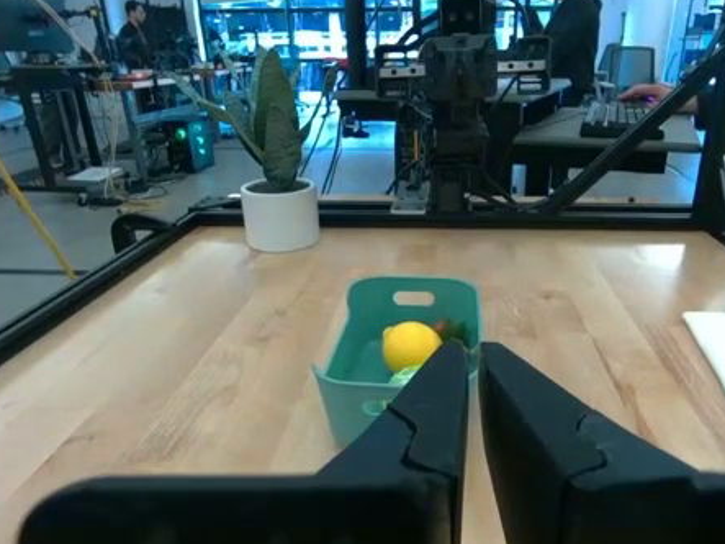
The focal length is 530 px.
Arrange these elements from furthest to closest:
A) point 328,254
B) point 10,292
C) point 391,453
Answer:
point 10,292
point 328,254
point 391,453

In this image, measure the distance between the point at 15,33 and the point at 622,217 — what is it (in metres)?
4.155

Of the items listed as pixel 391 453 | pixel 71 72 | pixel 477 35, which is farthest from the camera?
pixel 71 72

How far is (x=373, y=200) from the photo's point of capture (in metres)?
0.828

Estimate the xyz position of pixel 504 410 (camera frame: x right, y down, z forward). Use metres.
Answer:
(0.022, 0.021, 0.080)

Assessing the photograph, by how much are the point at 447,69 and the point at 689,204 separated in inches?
17.56

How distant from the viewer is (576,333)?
0.449 m

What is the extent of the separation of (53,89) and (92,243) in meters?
1.364

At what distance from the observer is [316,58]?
4.228m

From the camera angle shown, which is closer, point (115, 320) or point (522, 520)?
point (522, 520)

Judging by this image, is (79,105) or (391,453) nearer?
(391,453)

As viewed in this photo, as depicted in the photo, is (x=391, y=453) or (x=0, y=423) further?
(x=0, y=423)

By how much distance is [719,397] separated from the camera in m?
0.351

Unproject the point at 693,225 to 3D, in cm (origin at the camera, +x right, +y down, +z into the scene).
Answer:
(45.4, -6.4, 67.6)

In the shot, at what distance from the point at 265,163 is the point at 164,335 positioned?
25.7cm

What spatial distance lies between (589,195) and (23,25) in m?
4.065

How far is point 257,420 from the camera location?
373 millimetres

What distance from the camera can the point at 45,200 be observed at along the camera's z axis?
13.137 feet

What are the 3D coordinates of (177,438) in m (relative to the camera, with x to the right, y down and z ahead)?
(-0.119, 0.109, 0.361)

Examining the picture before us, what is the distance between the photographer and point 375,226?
75.1 centimetres

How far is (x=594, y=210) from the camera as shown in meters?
0.736

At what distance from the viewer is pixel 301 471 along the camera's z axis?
324mm

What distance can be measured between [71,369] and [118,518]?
470 mm
